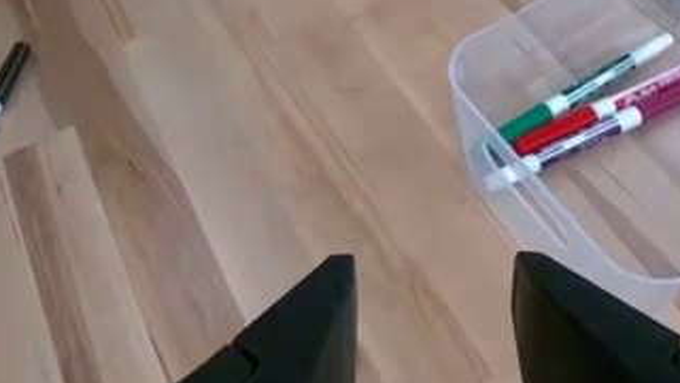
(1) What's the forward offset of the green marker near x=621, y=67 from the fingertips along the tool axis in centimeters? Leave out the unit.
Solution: 27.8
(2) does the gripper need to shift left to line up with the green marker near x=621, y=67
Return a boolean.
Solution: False
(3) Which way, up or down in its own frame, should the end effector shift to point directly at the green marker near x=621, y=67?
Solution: down
